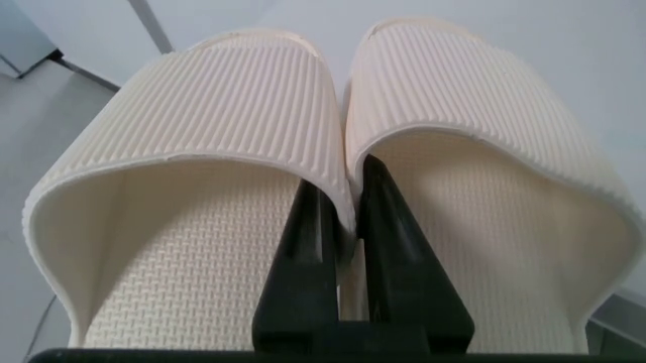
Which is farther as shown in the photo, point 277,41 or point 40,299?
point 40,299

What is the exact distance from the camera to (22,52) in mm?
1518

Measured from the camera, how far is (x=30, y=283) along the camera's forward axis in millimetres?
1215

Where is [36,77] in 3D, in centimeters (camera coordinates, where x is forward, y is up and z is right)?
(161.1, 50.4, -139.0)

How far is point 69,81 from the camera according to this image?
163.7 cm

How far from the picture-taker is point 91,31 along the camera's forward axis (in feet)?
3.829

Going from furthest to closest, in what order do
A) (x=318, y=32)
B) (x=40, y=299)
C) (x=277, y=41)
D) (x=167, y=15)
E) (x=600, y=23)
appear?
(x=40, y=299) → (x=167, y=15) → (x=318, y=32) → (x=600, y=23) → (x=277, y=41)

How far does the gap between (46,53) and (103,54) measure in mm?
564

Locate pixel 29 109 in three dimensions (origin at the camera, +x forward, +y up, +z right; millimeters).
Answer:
(1545, 331, -1366)

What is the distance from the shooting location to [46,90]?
1.594 metres

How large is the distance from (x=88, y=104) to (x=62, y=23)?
43.7 cm

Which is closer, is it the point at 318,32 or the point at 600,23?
the point at 600,23

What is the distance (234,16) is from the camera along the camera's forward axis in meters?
0.677

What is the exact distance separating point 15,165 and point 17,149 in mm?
83

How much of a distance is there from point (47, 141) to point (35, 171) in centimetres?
15.6

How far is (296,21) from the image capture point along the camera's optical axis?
1.933 ft

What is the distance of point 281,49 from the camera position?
0.519ft

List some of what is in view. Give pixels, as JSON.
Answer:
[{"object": "cream slippers", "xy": [202, 131]}]
